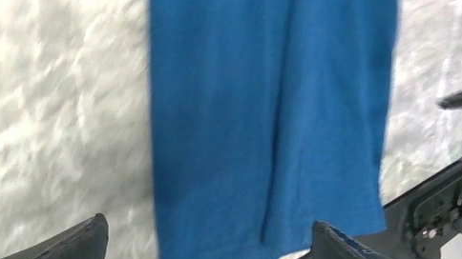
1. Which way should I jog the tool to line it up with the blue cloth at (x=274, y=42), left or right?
Right
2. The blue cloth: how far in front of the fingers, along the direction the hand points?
Approx. 16.8 cm
